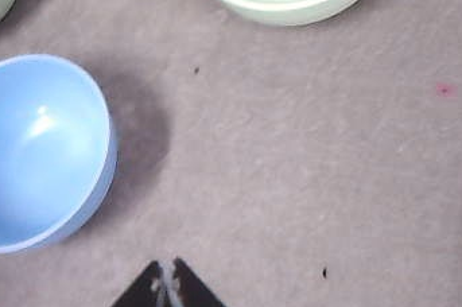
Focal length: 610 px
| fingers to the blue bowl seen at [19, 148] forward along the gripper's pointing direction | 12.0 inches. |
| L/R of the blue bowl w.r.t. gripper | Left. |
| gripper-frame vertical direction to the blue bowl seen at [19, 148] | Down. |
